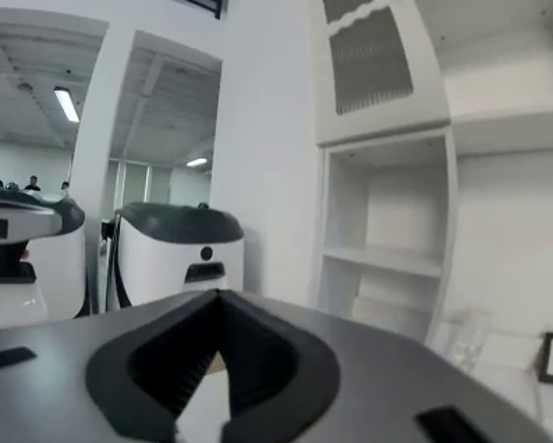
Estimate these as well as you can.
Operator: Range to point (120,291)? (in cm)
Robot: 63.5 centimeters
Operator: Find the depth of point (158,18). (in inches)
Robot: 39.7 inches
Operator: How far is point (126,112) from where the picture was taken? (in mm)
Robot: 2370 millimeters
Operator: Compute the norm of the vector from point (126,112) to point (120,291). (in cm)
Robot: 310.2 centimeters
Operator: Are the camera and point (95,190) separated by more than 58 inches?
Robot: Nope
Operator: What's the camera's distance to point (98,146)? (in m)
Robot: 0.928 meters
